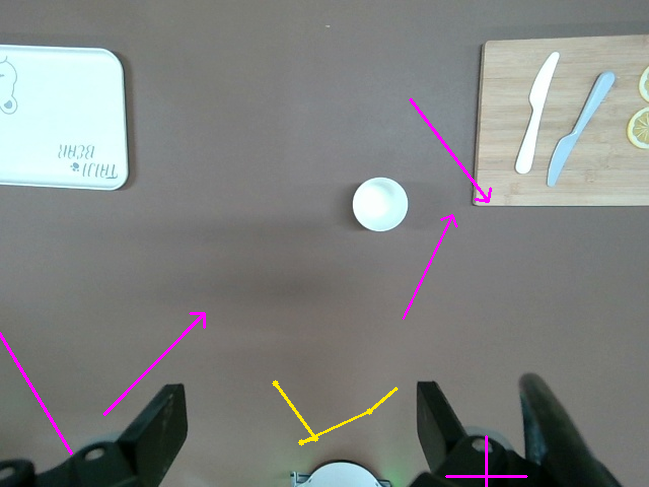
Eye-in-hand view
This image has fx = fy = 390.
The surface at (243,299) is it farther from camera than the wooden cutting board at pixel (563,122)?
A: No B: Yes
B: Yes
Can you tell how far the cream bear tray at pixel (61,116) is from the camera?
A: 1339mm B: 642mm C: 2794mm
B: 642mm
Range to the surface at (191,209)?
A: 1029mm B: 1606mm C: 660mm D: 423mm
C: 660mm
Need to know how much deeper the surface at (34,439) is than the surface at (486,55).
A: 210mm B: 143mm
A: 210mm
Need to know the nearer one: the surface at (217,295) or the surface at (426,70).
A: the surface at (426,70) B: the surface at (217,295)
A: the surface at (426,70)
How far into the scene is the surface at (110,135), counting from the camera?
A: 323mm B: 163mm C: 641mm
C: 641mm
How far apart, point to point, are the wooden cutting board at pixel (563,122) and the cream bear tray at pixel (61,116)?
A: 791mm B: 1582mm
A: 791mm
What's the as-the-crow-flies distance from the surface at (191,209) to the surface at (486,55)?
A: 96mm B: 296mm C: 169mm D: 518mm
D: 518mm
